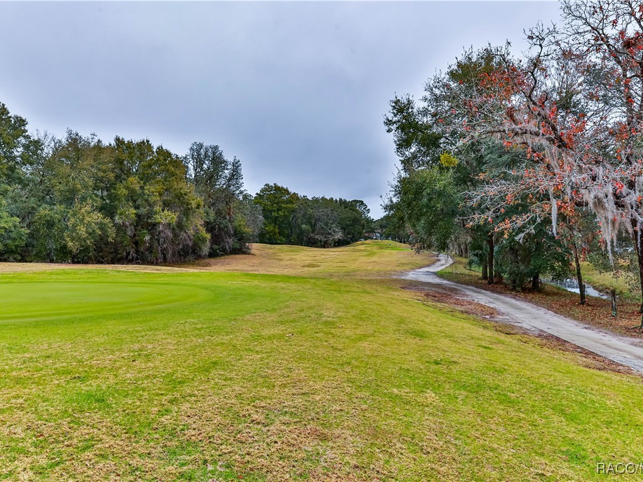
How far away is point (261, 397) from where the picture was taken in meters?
2.91

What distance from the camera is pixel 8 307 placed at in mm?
5773

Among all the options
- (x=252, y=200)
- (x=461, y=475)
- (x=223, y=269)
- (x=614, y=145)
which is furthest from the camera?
(x=252, y=200)

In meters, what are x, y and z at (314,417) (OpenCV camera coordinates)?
(-0.06, 1.47, 2.64)

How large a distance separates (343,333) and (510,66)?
27.1 ft

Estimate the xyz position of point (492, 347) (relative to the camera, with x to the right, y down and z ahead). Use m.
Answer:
(2.98, 1.85, 5.58)

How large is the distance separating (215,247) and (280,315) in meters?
35.8

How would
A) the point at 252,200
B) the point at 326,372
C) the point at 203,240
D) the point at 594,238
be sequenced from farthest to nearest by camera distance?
the point at 252,200
the point at 203,240
the point at 594,238
the point at 326,372

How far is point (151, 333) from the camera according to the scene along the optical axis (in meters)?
4.63

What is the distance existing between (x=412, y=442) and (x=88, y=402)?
101 inches

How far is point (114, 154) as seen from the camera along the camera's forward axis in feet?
90.0

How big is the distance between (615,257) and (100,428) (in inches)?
676

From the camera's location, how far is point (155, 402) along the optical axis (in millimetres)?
2655

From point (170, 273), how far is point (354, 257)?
2537 cm

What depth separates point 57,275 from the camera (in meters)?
13.4

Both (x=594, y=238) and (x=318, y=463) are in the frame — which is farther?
(x=594, y=238)

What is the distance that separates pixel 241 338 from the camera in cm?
473

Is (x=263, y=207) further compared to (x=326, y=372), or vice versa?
(x=263, y=207)

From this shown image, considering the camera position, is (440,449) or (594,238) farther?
(594,238)

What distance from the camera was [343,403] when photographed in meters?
2.91

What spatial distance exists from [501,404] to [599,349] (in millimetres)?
5869

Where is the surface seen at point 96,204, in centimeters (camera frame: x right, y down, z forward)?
(-1802, -292, 2536)

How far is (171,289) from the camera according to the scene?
382 inches
